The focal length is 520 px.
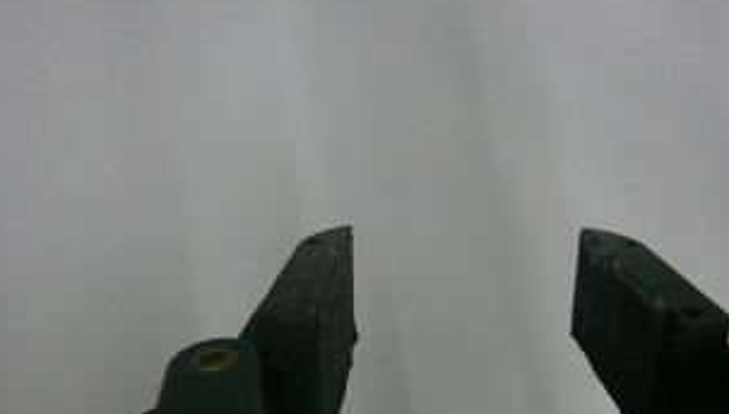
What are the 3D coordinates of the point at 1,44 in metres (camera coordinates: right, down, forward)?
(-0.109, -0.049, 0.173)

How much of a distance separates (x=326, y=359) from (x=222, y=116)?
0.410ft

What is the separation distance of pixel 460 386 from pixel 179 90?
5.53 inches

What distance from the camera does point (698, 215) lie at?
21.7 centimetres

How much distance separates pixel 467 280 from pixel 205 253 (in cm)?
9.2

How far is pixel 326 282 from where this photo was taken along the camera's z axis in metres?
0.08

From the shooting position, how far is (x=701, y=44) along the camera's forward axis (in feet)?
0.76

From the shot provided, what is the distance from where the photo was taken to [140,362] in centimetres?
16.6

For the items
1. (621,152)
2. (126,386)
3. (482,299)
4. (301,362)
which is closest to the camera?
(301,362)

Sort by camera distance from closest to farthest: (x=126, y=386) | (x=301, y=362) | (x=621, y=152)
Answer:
(x=301, y=362)
(x=126, y=386)
(x=621, y=152)

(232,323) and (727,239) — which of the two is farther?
(727,239)

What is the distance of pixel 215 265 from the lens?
6.89 inches

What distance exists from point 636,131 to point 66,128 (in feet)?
0.70

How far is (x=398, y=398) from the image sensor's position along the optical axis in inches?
7.06

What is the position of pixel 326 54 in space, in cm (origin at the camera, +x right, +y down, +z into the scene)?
(-1.3, -5.5, 19.3)

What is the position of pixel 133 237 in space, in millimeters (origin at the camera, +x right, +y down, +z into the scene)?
(-72, 10, 172)

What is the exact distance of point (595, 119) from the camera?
0.698 ft

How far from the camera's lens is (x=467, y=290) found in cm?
19.1

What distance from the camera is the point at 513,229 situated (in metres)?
0.20

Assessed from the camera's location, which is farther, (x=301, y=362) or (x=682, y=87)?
(x=682, y=87)

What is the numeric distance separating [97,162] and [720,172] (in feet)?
0.82

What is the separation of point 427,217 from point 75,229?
0.371 feet

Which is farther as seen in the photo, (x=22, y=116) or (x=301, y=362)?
(x=22, y=116)
